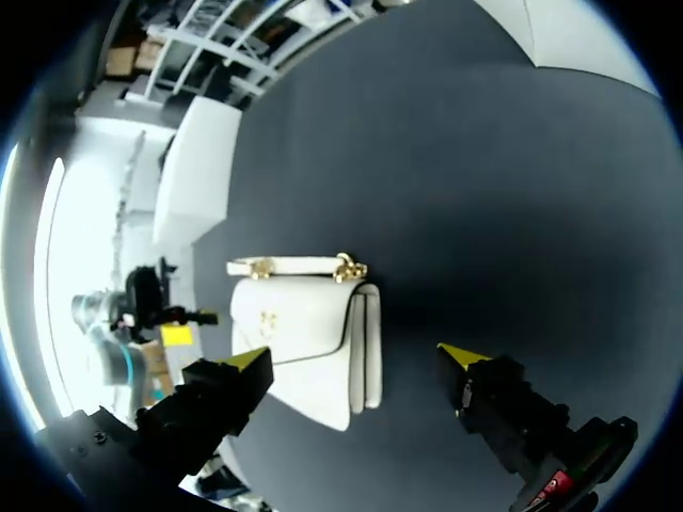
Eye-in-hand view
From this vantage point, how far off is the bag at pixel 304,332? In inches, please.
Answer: 7.3
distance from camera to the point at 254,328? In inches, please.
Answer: 9.2
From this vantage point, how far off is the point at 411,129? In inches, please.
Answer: 7.6
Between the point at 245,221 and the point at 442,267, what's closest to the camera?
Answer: point at 442,267
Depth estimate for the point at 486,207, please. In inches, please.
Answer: 6.1
